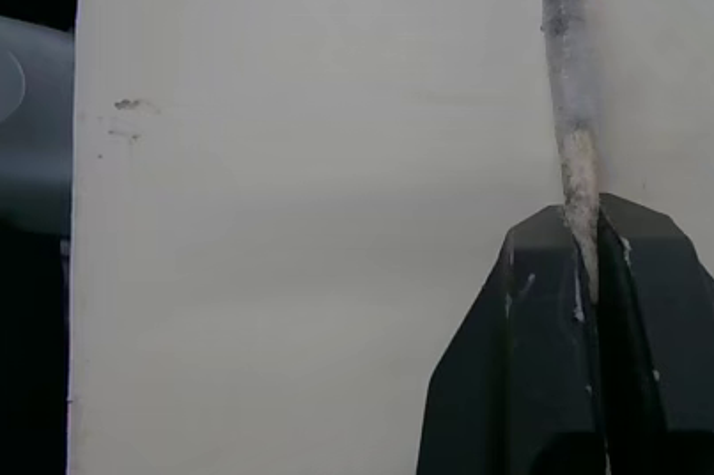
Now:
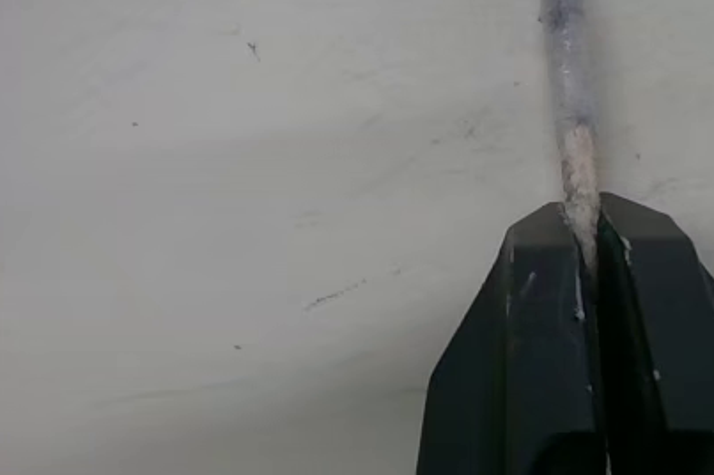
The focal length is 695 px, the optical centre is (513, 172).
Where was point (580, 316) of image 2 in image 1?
on the gripper
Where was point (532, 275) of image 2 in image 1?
on the gripper
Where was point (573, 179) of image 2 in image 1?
moved
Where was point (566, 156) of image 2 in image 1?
moved
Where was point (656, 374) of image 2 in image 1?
on the gripper
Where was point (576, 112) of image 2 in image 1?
moved
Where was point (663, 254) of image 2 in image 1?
on the gripper
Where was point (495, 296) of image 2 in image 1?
on the gripper
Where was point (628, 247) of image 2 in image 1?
on the gripper
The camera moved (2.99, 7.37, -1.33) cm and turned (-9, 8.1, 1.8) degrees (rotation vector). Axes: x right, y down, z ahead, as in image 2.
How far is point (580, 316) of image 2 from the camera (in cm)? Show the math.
In image 1: it moves with the camera, so can't triangulate
Depth ~ 6.9 cm
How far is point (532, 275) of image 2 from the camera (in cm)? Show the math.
In image 1: it moves with the camera, so can't triangulate
Depth ~ 7.4 cm
